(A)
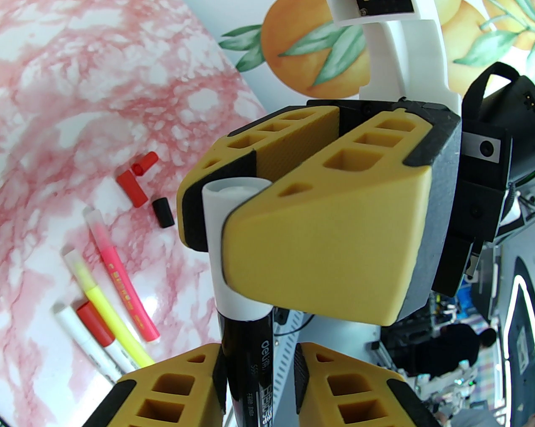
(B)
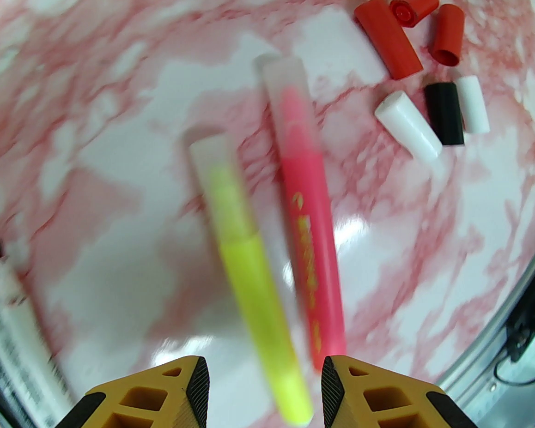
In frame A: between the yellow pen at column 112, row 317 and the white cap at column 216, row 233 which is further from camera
yellow pen
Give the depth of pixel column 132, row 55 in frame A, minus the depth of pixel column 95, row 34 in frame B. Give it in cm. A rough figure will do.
21
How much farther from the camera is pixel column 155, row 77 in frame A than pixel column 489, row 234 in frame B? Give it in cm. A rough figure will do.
18
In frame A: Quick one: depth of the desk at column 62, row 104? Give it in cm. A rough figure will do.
21
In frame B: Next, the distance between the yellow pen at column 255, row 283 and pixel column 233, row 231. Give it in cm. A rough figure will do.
2
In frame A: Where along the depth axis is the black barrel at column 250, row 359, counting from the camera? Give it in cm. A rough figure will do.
7
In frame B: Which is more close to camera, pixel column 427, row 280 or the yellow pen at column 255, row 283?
yellow pen at column 255, row 283
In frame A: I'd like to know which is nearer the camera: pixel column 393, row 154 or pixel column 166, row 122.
pixel column 393, row 154
